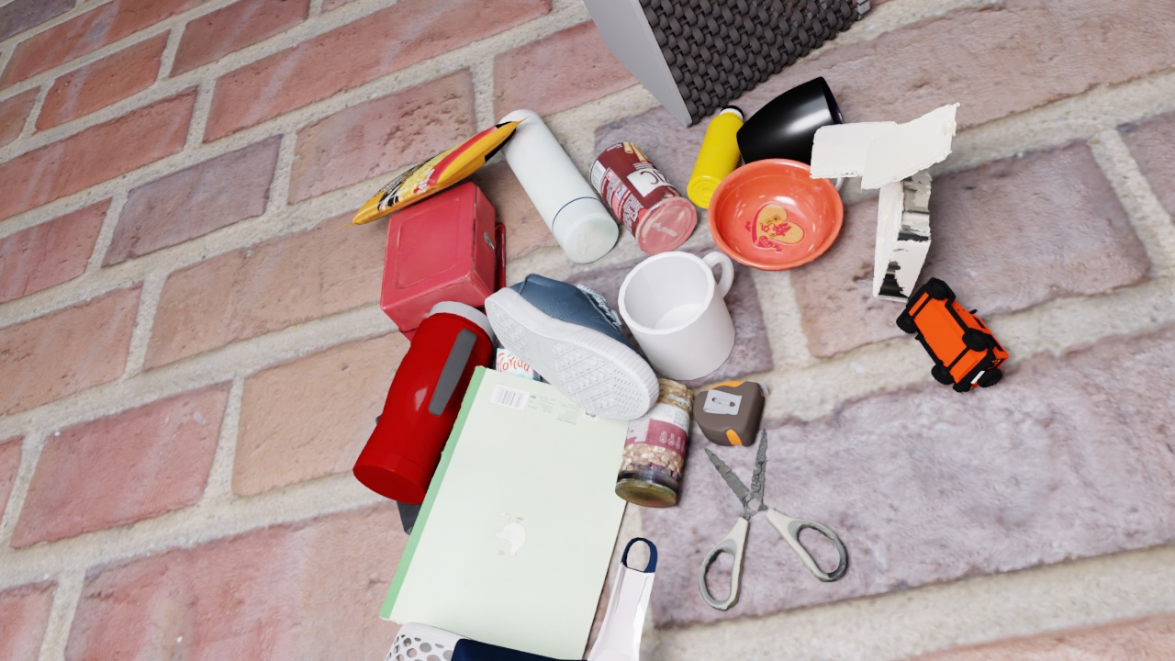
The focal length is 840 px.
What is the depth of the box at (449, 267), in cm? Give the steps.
Opposite edges: (470, 182), (410, 338)
True size ≈ 19.3 cm
Size in pixels = √((470 - 410)² + (338 - 182)²) = 167 px
Depth = focal length · true size / size in pixels = 840 · 19.3 / 167 = 97.1 cm
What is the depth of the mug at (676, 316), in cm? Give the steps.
Opposite edges: (676, 251), (676, 380)
True size ≈ 12.4 cm
Size in pixels = 380 - 251 = 129 px
Depth = focal length · true size / size in pixels = 840 · 12.4 / 129 = 80.7 cm
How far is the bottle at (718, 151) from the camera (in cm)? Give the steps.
Opposite edges: (736, 106), (700, 208)
True size ≈ 11.7 cm
Size in pixels = √((736 - 700)² + (208 - 106)²) = 108 px
Depth = focal length · true size / size in pixels = 840 · 11.7 / 108 = 91.0 cm
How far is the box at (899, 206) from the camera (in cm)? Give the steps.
Opposite edges: (944, 105), (901, 302)
True size ≈ 17.7 cm
Size in pixels = √((944 - 901)² + (302 - 105)²) = 202 px
Depth = focal length · true size / size in pixels = 840 · 17.7 / 202 = 73.6 cm
